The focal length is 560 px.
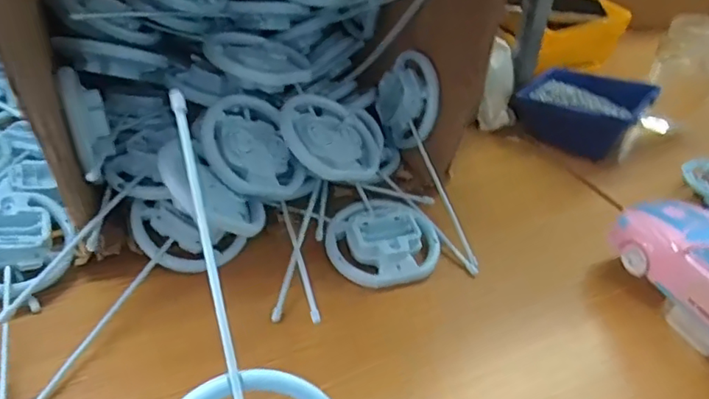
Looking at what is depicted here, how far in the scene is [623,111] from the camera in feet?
2.20

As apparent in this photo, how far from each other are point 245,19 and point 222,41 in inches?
1.81

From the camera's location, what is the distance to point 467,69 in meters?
0.55

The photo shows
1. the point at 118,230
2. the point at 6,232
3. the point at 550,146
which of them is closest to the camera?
the point at 6,232

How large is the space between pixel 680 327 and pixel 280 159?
37.2cm

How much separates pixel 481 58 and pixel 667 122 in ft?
1.15

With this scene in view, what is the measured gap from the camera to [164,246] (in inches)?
19.42

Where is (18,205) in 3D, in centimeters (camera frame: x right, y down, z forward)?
(-28.7, 0.5, 47.3)

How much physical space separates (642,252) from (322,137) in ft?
0.96

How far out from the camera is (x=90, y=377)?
410mm

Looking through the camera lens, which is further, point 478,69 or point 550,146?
point 550,146

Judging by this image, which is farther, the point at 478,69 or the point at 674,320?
the point at 478,69

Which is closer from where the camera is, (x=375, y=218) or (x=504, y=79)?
(x=375, y=218)

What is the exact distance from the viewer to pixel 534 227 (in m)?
0.60

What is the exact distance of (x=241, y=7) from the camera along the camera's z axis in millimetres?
579

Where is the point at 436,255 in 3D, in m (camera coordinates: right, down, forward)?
(0.076, 0.052, 0.523)

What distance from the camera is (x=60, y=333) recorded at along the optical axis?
0.45 metres

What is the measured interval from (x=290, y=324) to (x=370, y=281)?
0.08 metres

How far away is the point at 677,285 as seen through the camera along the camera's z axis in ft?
1.49

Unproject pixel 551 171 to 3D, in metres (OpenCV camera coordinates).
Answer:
(0.227, -0.033, 0.654)

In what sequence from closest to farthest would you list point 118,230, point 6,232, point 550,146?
point 6,232 < point 118,230 < point 550,146

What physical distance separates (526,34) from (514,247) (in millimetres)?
268

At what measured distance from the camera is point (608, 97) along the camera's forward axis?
0.70 metres
